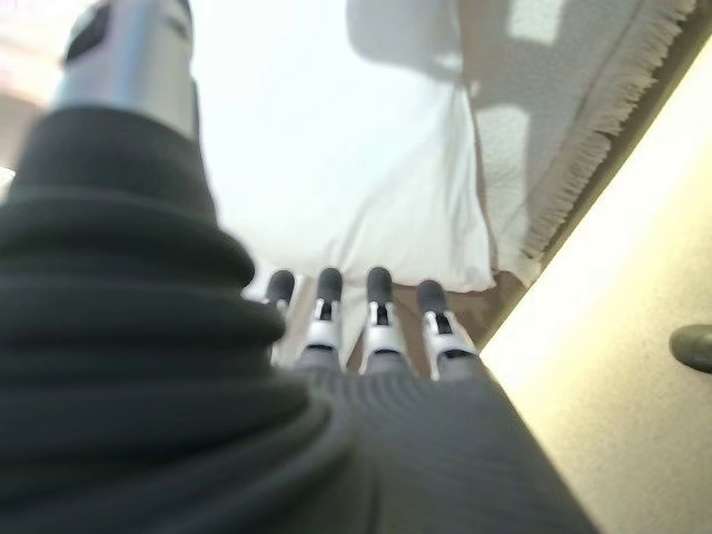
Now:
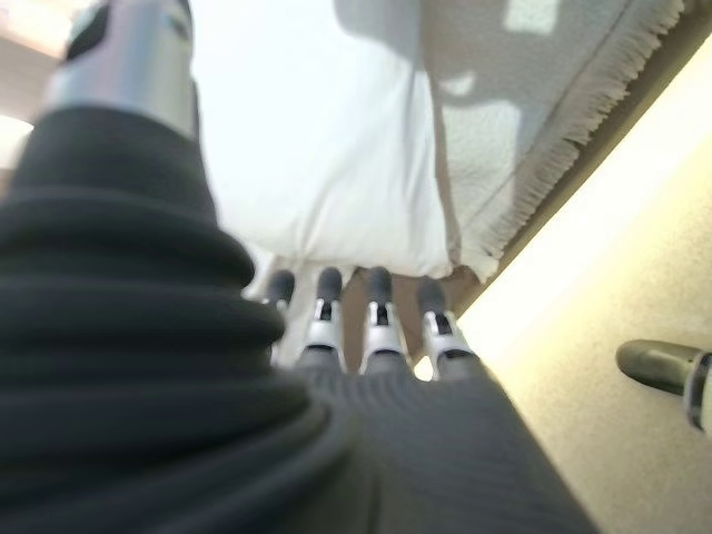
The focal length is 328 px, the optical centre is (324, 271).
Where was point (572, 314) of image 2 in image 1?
[617, 311]
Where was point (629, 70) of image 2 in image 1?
[652, 58]
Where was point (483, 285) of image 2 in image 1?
[526, 289]
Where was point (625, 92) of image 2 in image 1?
[652, 80]
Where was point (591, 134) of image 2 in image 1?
[621, 124]
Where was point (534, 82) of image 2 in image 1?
[560, 78]
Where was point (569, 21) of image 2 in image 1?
[588, 16]
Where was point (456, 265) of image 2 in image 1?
[496, 272]
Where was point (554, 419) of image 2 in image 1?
[612, 425]
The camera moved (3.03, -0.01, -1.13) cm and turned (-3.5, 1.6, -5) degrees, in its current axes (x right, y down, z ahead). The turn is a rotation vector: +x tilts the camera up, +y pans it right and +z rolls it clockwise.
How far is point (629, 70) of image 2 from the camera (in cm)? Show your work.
In image 1: (652, 58)
Lens distortion: too large to triangulate
Estimated depth ≈ 33.0 cm
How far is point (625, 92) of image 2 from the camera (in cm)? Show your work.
In image 1: (652, 80)
Lens distortion: too large to triangulate
Estimated depth ≈ 34.6 cm
